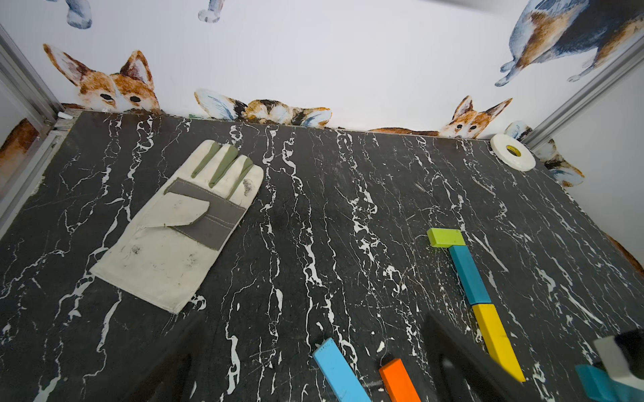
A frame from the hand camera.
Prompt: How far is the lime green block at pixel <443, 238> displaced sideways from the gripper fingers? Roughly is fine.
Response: 23 cm right, roughly.

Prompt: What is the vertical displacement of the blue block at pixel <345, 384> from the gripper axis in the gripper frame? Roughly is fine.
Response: Looks like 21 cm down.

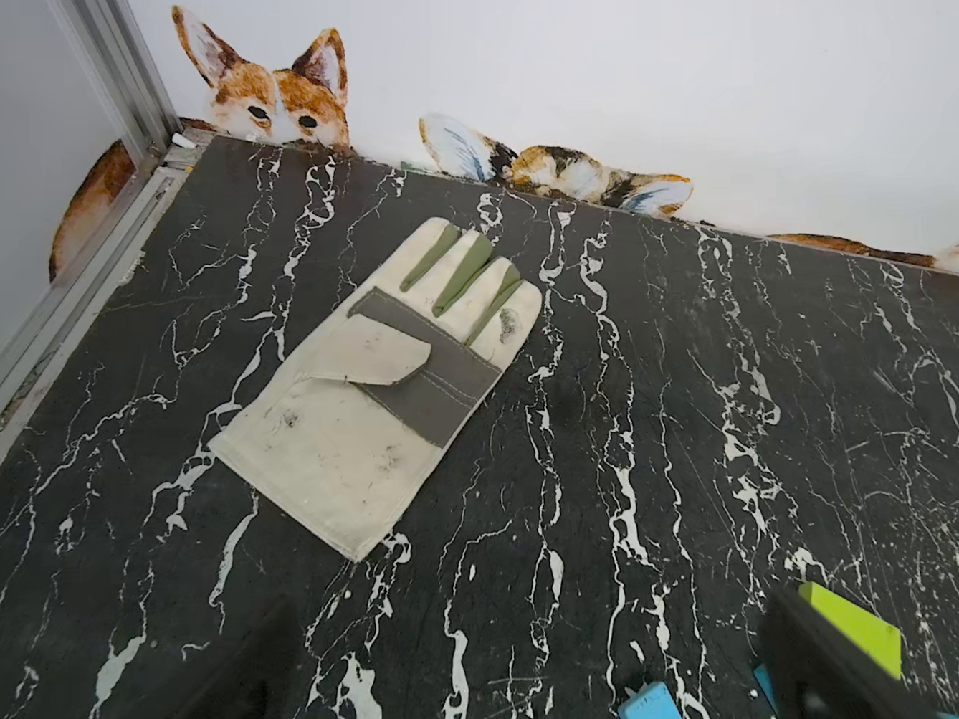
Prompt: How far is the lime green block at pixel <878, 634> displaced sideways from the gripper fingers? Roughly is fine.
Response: 22 cm right, roughly.

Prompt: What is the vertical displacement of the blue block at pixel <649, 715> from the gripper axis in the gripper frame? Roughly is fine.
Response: Looks like 20 cm down.

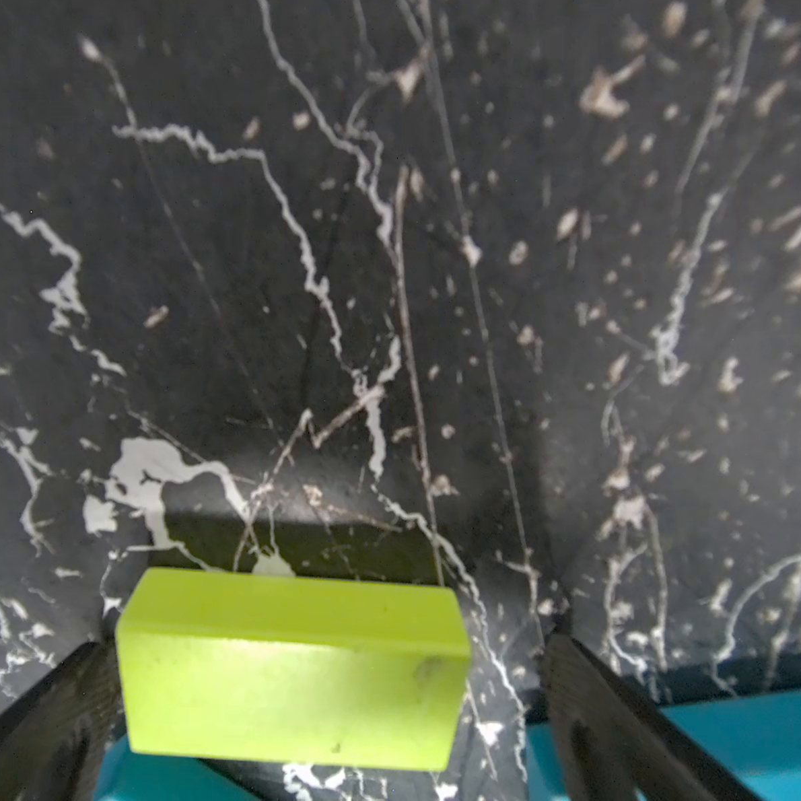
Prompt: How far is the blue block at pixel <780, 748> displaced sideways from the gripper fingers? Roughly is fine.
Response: 9 cm right, roughly.

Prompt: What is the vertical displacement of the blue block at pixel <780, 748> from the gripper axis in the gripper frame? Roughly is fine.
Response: Looks like 1 cm down.

